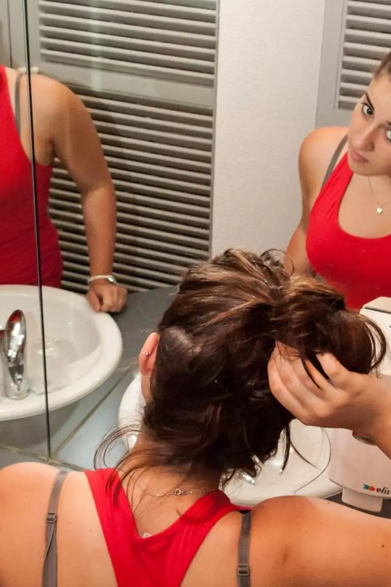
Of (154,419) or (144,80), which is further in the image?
(144,80)

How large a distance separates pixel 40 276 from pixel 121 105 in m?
0.33

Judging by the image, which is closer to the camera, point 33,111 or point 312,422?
point 312,422

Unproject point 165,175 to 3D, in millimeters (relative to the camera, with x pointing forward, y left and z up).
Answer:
(1724, 56, 215)

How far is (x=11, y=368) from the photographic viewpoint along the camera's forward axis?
1.65m

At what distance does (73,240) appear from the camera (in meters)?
1.68

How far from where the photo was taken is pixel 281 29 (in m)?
1.63

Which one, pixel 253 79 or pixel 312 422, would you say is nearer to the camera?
pixel 312 422

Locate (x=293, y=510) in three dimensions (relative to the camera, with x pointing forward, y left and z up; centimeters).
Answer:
(94, -10, -22)

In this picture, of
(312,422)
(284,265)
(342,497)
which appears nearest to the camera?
(312,422)

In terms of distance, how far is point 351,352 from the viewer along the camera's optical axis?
3.00 feet

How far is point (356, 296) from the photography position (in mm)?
1527

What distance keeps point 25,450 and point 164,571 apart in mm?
768

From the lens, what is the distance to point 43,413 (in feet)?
5.50

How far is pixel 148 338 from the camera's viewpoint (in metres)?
0.96

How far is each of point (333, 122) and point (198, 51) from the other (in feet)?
0.88

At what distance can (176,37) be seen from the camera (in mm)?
1650

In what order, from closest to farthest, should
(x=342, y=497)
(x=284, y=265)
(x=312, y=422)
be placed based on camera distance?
1. (x=312, y=422)
2. (x=284, y=265)
3. (x=342, y=497)

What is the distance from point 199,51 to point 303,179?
293mm

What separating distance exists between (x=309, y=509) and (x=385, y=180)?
0.68 m

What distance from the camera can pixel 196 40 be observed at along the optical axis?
166cm

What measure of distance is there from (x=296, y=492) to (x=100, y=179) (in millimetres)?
636

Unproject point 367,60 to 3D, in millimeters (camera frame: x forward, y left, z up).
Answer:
(1546, -277, 376)
